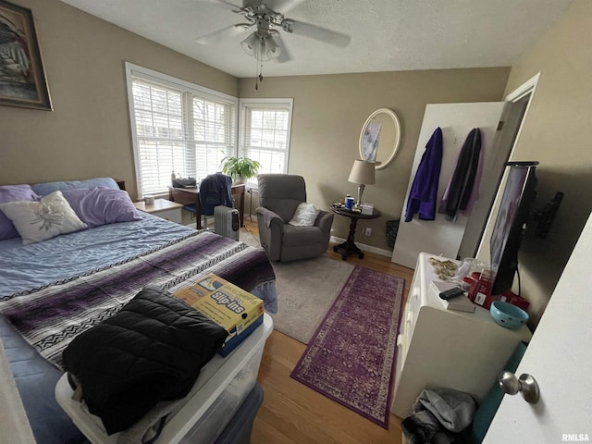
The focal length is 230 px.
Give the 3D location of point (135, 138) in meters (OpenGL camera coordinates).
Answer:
(-1.87, 0.98, -2.73)

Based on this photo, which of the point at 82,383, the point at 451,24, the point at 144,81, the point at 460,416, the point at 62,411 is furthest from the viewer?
the point at 144,81

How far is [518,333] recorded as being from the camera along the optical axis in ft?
3.48

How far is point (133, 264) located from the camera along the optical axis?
4.67ft

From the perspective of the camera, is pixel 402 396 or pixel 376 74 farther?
pixel 376 74

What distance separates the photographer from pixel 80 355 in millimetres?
543

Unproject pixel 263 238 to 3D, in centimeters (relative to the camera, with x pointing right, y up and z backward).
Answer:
(-41, -20, -294)

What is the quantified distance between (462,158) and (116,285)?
10.3 feet

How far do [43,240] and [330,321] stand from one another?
7.24 ft

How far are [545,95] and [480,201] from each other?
57.4 inches

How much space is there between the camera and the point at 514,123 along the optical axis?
2479 millimetres

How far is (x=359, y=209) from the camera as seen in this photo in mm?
3064

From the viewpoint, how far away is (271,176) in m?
3.27

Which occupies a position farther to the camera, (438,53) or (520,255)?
(438,53)

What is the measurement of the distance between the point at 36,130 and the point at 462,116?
4.05 metres

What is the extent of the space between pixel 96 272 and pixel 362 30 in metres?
2.65

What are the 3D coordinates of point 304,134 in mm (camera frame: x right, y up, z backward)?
(136, 1354, -3633)

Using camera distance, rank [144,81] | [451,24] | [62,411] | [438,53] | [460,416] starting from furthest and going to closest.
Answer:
[144,81] → [438,53] → [451,24] → [460,416] → [62,411]

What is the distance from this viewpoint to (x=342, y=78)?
3.18 meters

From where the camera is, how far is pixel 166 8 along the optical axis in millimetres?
1962

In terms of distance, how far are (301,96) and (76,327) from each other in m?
3.58

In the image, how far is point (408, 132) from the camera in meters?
2.97
